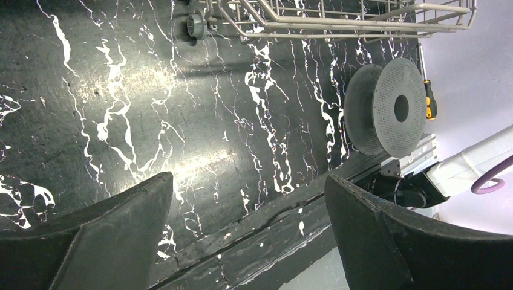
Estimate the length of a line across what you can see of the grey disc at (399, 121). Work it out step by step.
Physical span ≈ 19.5 cm
Opposite edges: (399, 58), (399, 157)
Span in the image = 157 − 58 = 99 px
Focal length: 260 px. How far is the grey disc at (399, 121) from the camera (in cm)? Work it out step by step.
Distance = focal length × physical span ÷ span in the image = 260 × 19.5 ÷ 99 = 51.2 cm
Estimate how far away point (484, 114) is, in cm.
61.5
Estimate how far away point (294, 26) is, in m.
0.269
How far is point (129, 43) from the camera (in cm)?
31.2
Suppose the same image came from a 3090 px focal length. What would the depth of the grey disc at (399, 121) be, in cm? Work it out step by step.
Distance = focal length × physical span ÷ span in the image = 3090 × 19.5 ÷ 99 = 608.6 cm
